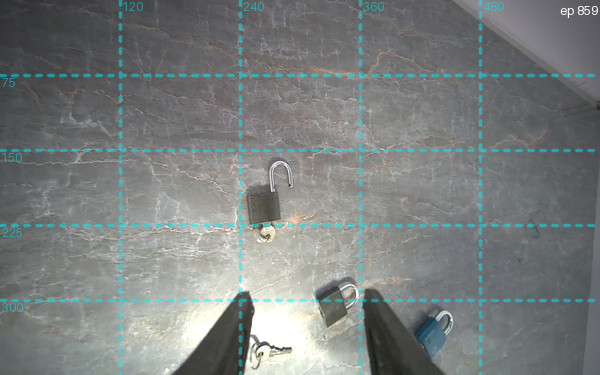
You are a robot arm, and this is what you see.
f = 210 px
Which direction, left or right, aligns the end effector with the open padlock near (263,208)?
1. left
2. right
1. left
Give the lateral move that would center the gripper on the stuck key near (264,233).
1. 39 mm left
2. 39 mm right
1. 39 mm left
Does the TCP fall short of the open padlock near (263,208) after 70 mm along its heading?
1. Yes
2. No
1. Yes
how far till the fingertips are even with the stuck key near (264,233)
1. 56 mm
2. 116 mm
2. 116 mm
